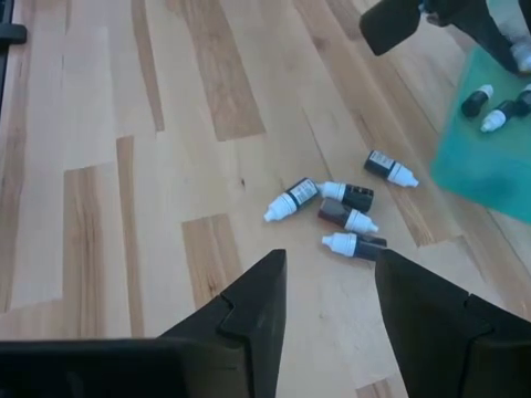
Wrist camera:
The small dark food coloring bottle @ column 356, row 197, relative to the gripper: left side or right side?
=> Right
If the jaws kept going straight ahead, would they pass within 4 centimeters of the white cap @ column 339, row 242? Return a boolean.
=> False
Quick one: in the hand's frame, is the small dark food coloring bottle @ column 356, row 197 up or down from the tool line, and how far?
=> 4.4 centimeters down
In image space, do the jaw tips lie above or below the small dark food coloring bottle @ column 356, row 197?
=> Below
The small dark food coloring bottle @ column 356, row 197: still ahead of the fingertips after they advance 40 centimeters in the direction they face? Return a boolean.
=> False
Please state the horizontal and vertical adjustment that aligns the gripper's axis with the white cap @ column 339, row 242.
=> 2.1 centimeters right and 7.0 centimeters down
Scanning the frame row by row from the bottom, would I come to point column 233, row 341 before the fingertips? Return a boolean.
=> True
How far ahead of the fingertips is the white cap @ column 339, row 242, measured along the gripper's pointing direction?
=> 14.9 centimeters
